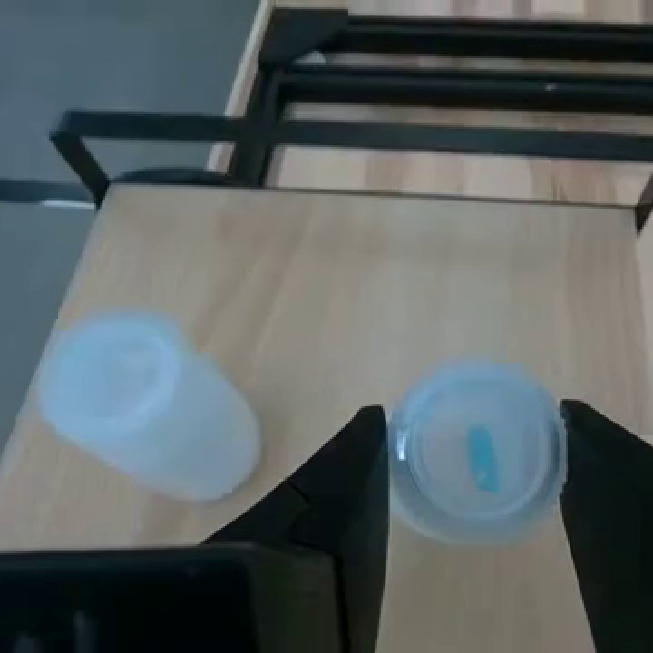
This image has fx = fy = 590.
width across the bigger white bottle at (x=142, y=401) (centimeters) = 3.1
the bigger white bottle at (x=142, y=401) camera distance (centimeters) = 12.1
